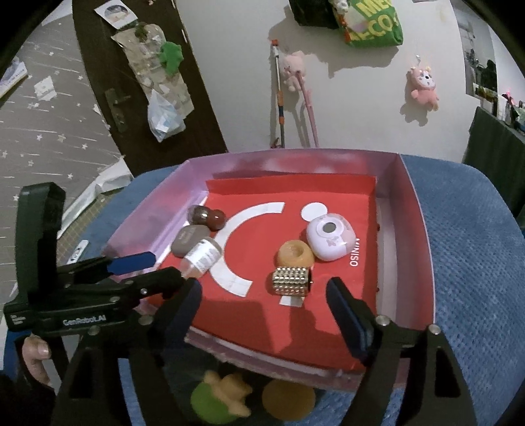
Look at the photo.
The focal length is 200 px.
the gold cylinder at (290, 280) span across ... 3.4 cm
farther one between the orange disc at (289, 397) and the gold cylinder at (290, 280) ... The gold cylinder
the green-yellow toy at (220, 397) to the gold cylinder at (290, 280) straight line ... 10.9 cm
